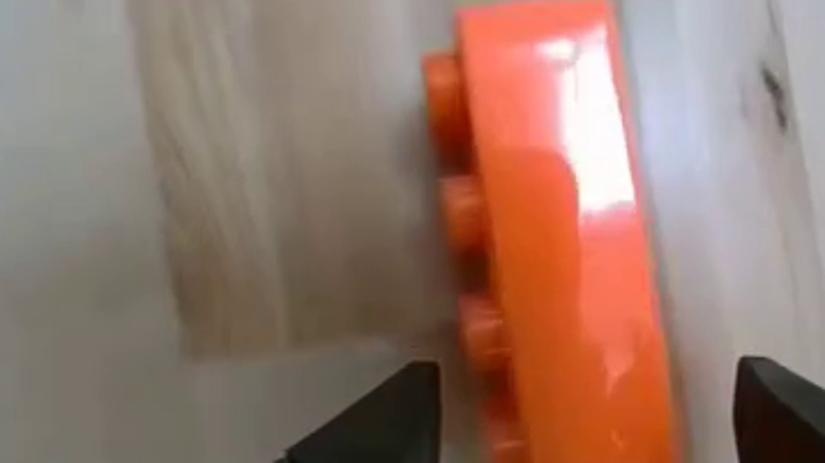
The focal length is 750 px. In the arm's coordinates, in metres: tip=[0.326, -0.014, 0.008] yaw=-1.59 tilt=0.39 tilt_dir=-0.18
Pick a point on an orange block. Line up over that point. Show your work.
Orange block: at (561, 254)
Where the gripper would land: (578, 394)
Offset right in the image: about -0.005 m
Offset up in the image: about 0.019 m
Image right, in the arm's axes = (cos(yaw), sin(yaw)) = (cos(-1.59), sin(-1.59)) = (-0.019, -1.000)
Image up, in the arm's axes = (-sin(yaw), cos(yaw)) = (1.000, -0.019)
Move = offset right * image right + offset up * image up = -0.005 * (-0.019, -1.000) + 0.019 * (1.000, -0.019) = (0.019, 0.005) m
New position = tip + move = (0.326, -0.014) + (0.019, 0.005) = (0.345, -0.009) m
Distance to move = sqrt(0.019^2 + 0.005^2) = 0.01965 m
Already lined up (within 0.02 m)? 0.01965 < 0.02, so yes
